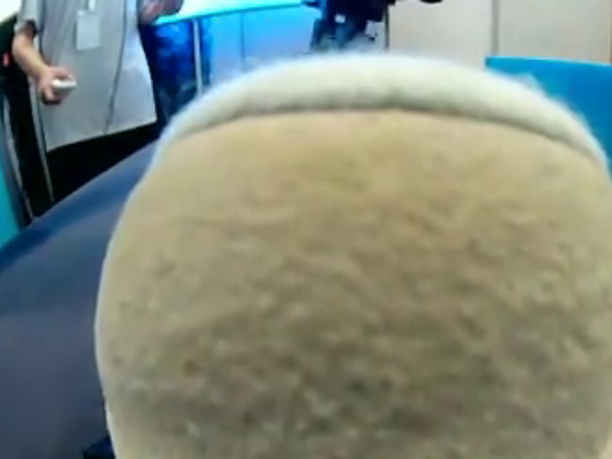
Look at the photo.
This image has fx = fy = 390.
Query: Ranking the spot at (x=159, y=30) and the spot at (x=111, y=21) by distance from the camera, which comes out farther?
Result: spot at (x=159, y=30)
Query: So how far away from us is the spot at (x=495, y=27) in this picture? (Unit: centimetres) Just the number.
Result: 180
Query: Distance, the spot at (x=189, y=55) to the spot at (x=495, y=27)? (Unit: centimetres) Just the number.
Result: 165
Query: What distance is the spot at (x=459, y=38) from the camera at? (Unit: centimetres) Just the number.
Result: 181
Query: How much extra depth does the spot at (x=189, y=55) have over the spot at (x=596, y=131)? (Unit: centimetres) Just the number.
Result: 160
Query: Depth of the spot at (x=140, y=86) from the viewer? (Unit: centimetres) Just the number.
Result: 109
